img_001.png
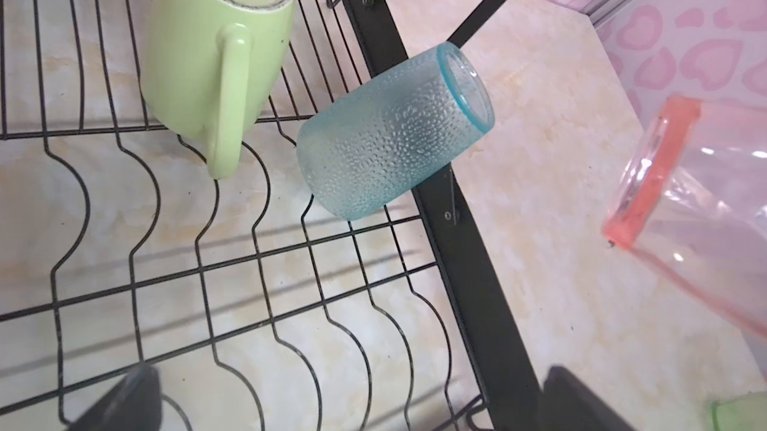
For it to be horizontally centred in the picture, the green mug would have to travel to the right.
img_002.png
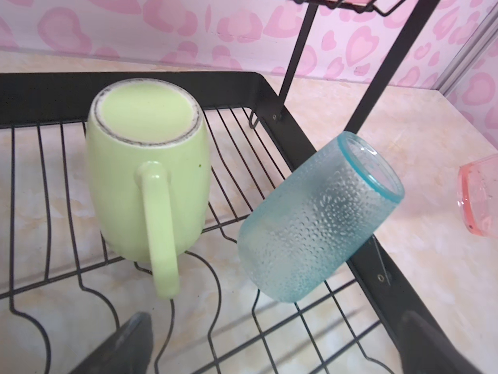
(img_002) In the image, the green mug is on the left.
